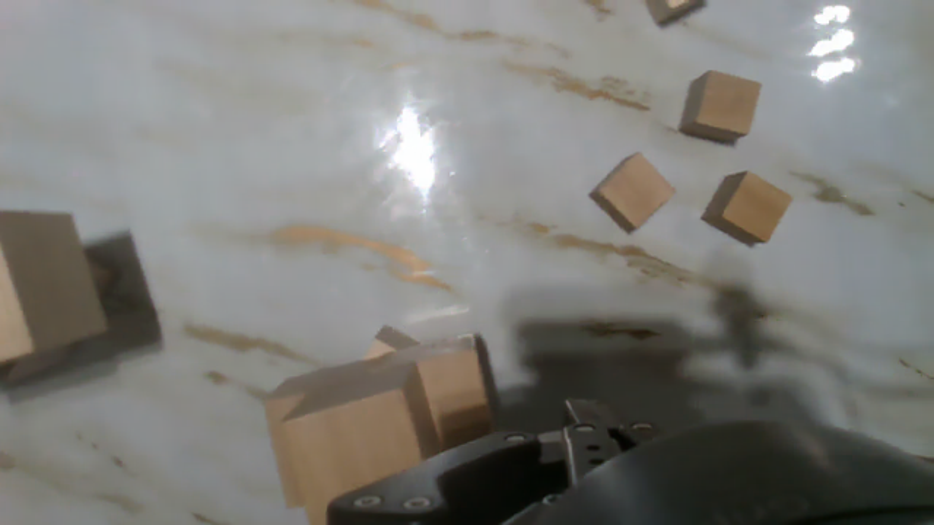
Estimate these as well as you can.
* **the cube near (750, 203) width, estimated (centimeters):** 4
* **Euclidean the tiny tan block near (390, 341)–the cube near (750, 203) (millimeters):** 210
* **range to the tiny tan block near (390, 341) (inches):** 14
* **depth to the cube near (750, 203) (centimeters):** 36
